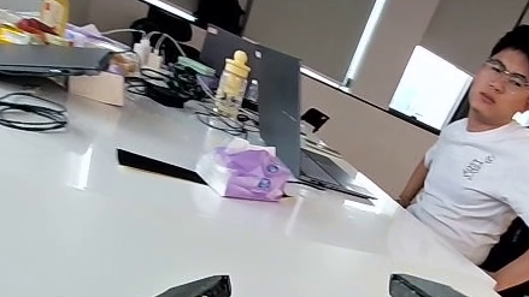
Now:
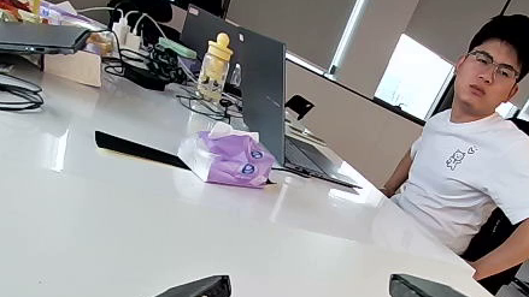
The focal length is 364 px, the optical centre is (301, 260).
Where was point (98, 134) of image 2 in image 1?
[119, 151]
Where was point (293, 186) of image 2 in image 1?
[308, 199]
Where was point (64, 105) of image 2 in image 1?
[87, 124]
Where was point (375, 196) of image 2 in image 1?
[390, 207]
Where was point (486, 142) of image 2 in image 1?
[504, 151]
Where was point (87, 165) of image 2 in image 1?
[107, 182]
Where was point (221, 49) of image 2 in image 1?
[238, 67]
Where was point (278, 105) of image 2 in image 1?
[294, 119]
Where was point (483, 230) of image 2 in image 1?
[503, 239]
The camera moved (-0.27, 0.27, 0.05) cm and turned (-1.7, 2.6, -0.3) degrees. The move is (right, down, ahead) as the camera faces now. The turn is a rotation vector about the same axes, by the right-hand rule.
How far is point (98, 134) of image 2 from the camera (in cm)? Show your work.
Match in image 1: (119, 151)
Lens distortion: small
Corrected for the turn = (119, 151) rotated by (1.7, -2.6, 0.3) degrees = (97, 135)
Disparity in x = 97 - 98 = -1 px, too small to triangulate
Estimated depth ~ 52.0 cm
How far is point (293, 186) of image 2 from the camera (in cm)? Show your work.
Match in image 1: (308, 199)
Lens distortion: small
Corrected for the turn = (308, 199) rotated by (1.7, -2.6, 0.3) degrees = (292, 188)
Disparity in y = 188 - 186 = 2 px, too small to triangulate
Estimated depth ~ 73.0 cm
